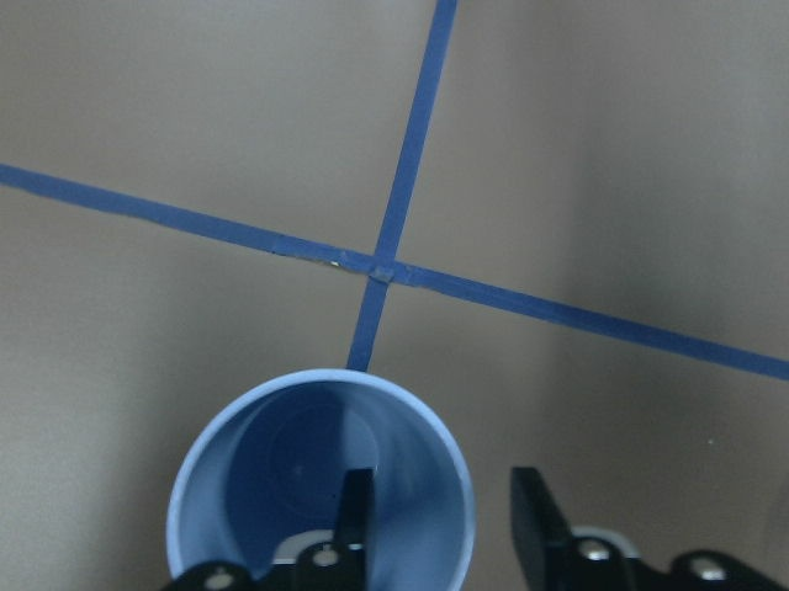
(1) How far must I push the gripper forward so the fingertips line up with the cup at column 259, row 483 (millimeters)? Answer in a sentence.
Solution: Along the gripper's pointing direction, the cup lies ahead of the fingertips by 66 millimetres.
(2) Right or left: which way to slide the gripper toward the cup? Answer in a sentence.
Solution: Aligning the TCP with the cup requires a shift to the left.
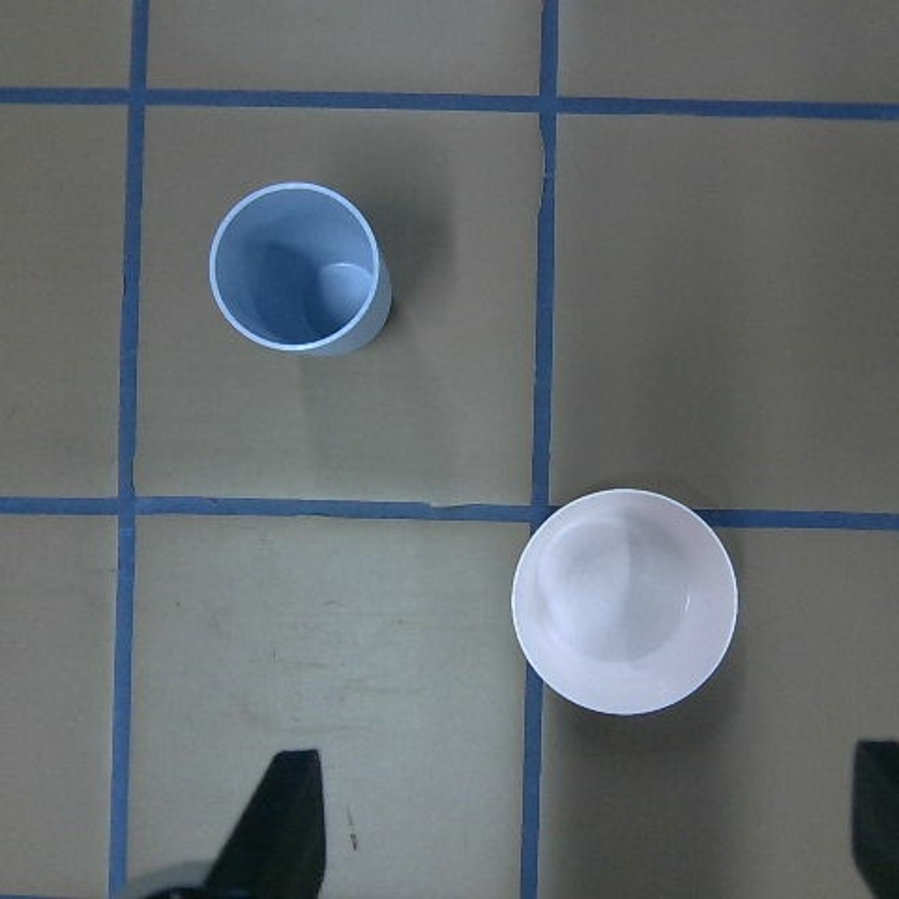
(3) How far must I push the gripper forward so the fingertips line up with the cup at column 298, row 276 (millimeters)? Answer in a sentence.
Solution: Along the gripper's pointing direction, the cup at column 298, row 276 lies ahead of the fingertips by 348 millimetres.
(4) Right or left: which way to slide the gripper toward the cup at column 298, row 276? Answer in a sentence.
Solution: Aligning the TCP with the cup at column 298, row 276 requires a shift to the left.
